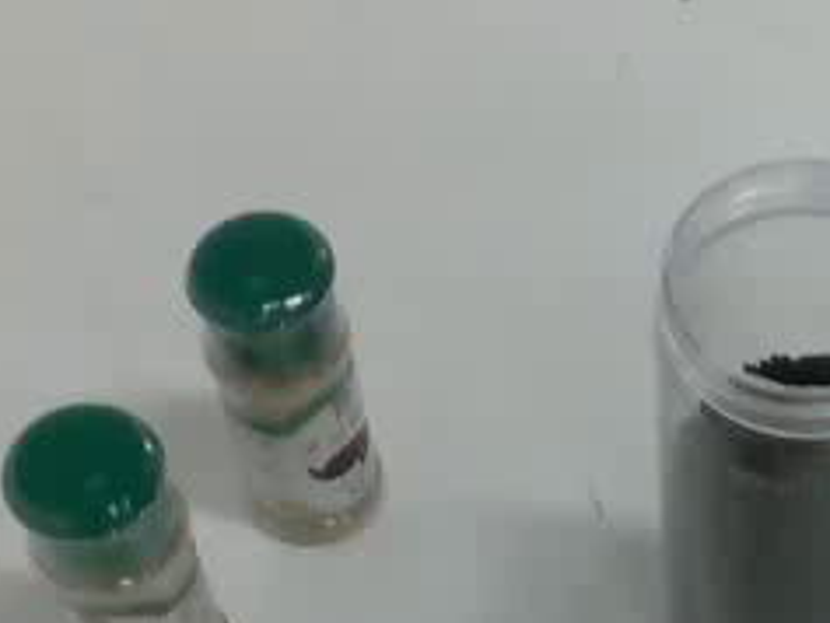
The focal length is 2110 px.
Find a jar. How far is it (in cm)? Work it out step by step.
Location: (96, 502)
Opposite edges: (57, 590), (188, 532)
Apparent size = √((188 − 57)² + (590 − 532)²) = 143 px
Physical size ≈ 3.3 cm
Depth = focal length × physical size ÷ apparent size = 2110 × 3.3 ÷ 143 = 48.7 cm
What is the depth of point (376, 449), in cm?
61.8
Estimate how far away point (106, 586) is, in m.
0.509
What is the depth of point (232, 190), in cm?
67.0
